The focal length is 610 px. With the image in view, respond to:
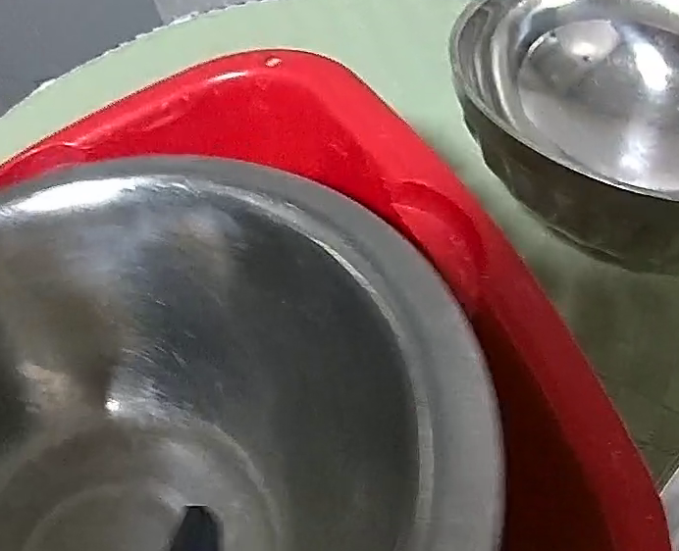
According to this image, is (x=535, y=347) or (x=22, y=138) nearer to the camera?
(x=535, y=347)

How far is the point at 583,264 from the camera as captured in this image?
0.216 metres

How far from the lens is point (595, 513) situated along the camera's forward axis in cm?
9.1

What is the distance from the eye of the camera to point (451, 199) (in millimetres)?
137

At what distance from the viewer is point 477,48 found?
0.215m

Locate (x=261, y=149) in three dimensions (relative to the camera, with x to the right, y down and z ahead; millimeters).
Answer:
(-26, -44, 204)

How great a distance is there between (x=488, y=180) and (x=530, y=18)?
0.240 ft

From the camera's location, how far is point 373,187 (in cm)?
15.4

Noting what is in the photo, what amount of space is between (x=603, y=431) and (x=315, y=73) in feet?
0.442

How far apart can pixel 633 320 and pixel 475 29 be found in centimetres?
12.3

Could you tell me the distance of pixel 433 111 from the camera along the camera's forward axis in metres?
0.280

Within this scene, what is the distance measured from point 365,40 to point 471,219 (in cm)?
23.4

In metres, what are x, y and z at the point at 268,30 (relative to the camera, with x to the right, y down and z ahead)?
(-0.043, -0.157, 0.361)

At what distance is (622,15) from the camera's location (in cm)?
21.6

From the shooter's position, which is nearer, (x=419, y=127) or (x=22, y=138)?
(x=419, y=127)

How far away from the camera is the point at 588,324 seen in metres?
0.200

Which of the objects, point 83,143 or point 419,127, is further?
point 419,127

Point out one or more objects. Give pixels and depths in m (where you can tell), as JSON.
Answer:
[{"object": "steel bowl", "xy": [639, 116]}, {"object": "red plate", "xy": [423, 214], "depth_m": 0.137}]
